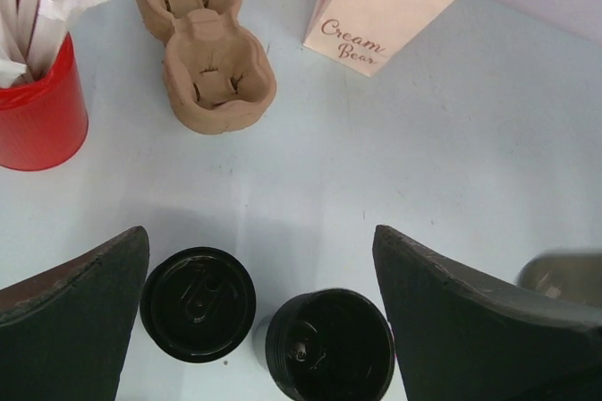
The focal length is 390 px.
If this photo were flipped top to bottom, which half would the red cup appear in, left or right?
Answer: left
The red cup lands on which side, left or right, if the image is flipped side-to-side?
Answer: right
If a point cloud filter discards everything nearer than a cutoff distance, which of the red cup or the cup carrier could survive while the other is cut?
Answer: the cup carrier
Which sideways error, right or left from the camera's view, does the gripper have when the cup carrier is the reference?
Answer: right
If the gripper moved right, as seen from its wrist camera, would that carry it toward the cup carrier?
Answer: no
